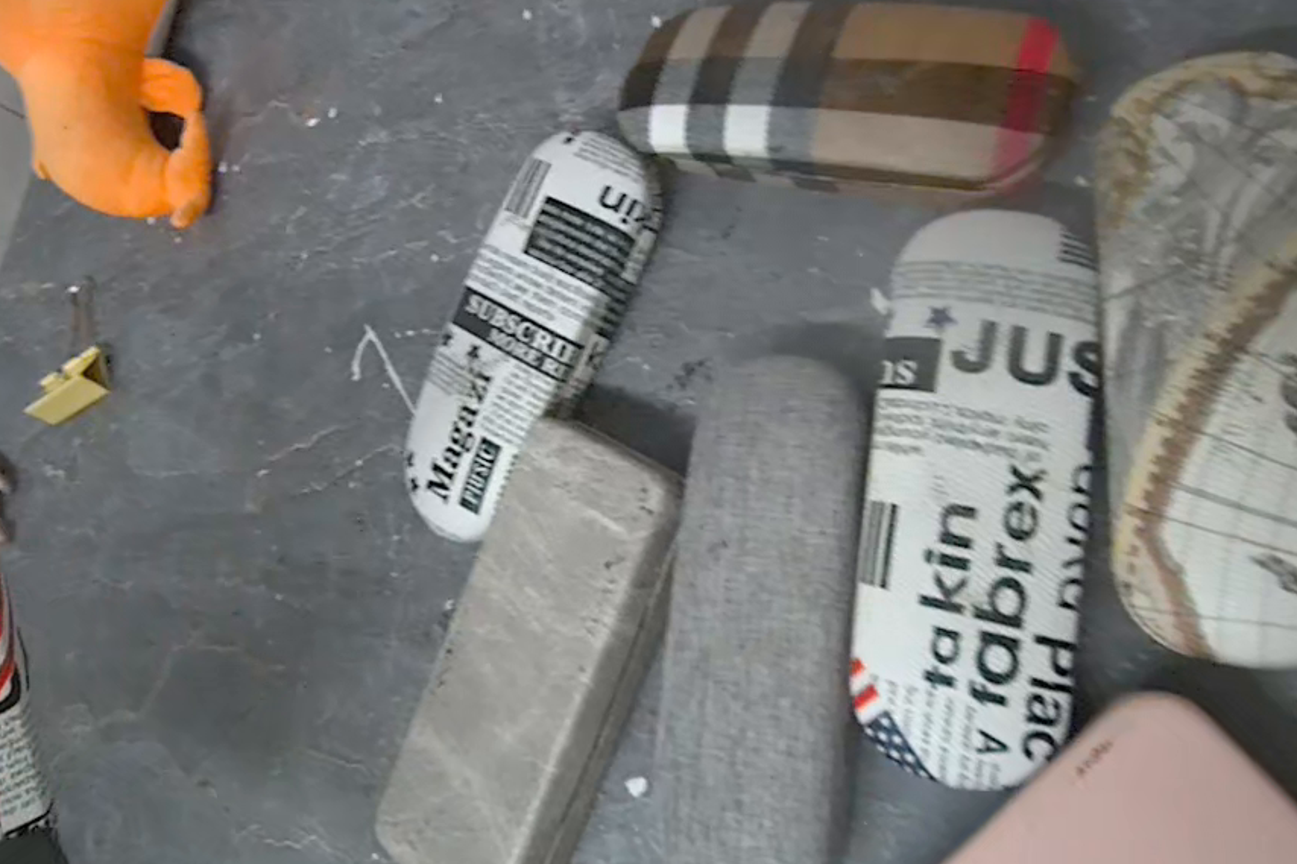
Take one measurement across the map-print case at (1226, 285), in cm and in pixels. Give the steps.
True size ~ 15.8 cm
Edges: (1218, 54), (1241, 666)
Apparent size = sqrt((1241 - 1218)**2 + (666 - 54)**2) = 612 px
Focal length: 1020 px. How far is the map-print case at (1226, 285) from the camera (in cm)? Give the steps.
Depth = focal length * true size / apparent size = 1020 * 15.8 / 612 = 26.3 cm
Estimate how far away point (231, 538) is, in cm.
50.0
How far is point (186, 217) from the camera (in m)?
0.554
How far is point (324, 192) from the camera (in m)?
0.525
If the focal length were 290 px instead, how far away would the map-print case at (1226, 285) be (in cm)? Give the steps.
Depth = focal length * true size / apparent size = 290 * 15.8 / 612 = 7.5 cm
